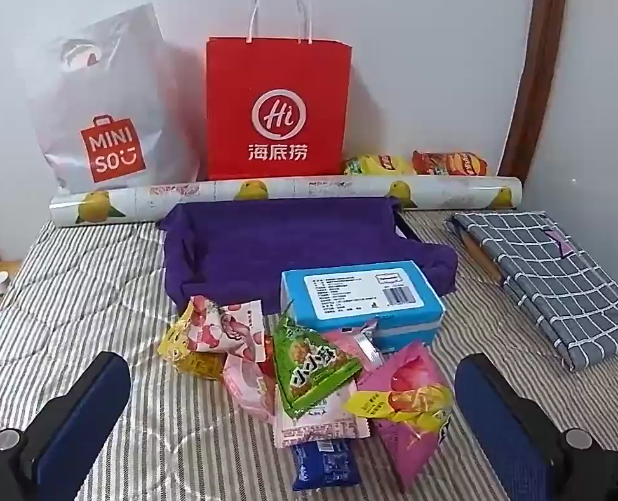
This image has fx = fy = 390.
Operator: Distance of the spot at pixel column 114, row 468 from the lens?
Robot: roughly 25.9 centimeters
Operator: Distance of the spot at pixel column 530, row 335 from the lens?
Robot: roughly 43.6 centimeters
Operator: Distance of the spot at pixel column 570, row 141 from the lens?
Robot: roughly 68.6 centimeters
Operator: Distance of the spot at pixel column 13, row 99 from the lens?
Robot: roughly 54.0 centimeters
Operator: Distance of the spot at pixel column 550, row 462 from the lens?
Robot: roughly 6.1 centimeters
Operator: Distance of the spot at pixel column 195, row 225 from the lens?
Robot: roughly 55.0 centimeters
